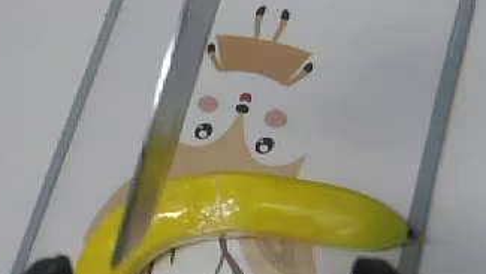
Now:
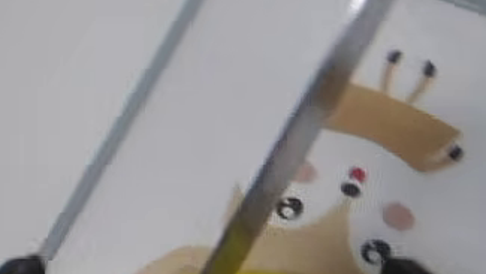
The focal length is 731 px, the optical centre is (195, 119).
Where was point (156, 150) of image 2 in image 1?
[107, 111]
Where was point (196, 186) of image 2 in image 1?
[139, 129]
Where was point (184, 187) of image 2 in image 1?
[131, 132]
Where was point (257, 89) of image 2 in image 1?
[170, 53]
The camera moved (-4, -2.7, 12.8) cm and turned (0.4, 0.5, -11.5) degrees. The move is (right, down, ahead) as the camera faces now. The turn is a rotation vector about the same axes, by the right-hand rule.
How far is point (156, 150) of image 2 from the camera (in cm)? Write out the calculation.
Match in image 1: (107, 111)
Lens distortion: small
Corrected for the turn = (107, 111) rotated by (-0.4, -0.5, 11.5) degrees = (103, 98)
Shift in x = 103 − 156 = -53 px
Pixels from centre = 103 − 195 = -92 px
Depth = (focal length × move right − pixels from centre × move ahead) ÷ shift = (731 × (-4) − (-92) × 12.8) ÷ (-53) = (-2924 − (-1177.6)) ÷ (-53) = -1746.4 ÷ (-53) = 33.0 cm
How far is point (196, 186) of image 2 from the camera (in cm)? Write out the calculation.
Match in image 1: (139, 129)
Lens distortion: small
Corrected for the turn = (139, 129) rotated by (-0.4, -0.5, 11.5) degrees = (131, 122)
Shift in x = 131 − 196 = -65 px
Pixels from centre = 131 − 195 = -64 px
Depth = (focal length × move right − pixels from centre × move ahead) ÷ shift = (731 × (-4) − (-64) × 12.8) ÷ (-65) = (-2924 − (-819.2)) ÷ (-65) = -2104.8 ÷ (-65) = 32.4 cm
